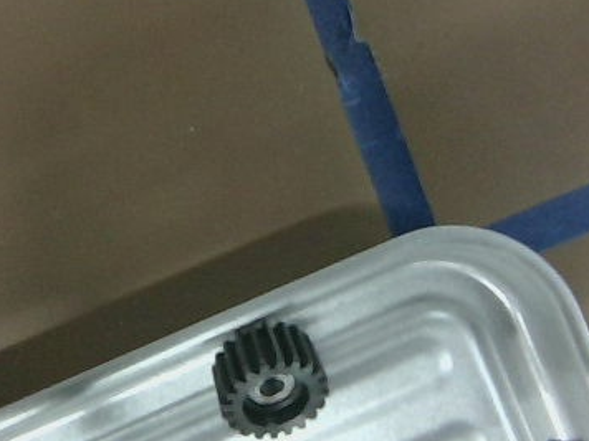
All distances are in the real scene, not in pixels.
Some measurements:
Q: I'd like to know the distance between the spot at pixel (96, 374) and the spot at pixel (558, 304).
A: approx 94 millimeters
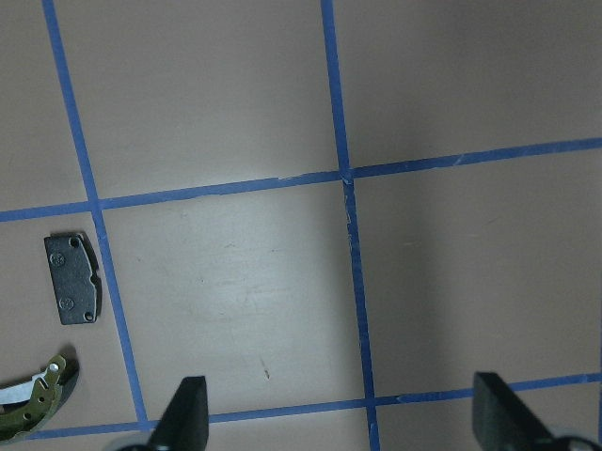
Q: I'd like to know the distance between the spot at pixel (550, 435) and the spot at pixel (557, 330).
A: approx 378 millimeters
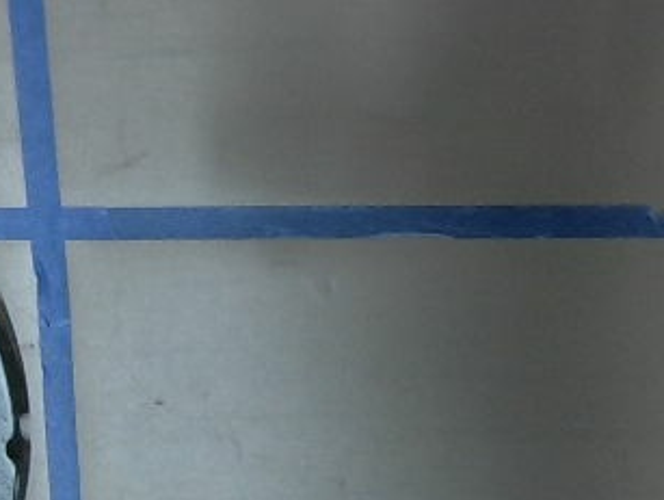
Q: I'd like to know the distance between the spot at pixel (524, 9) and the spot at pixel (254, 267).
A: approx 106 millimeters
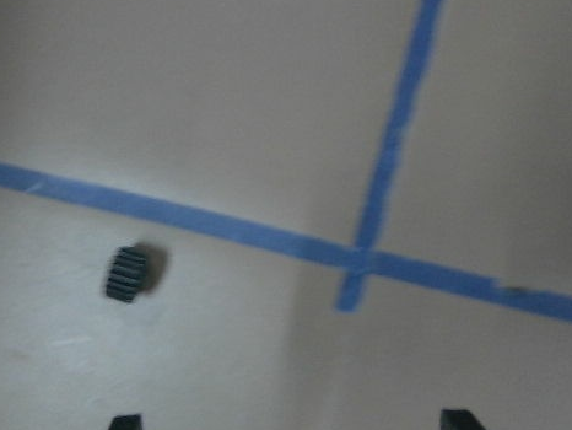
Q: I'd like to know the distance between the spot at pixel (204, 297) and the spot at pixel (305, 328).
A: approx 44 millimeters
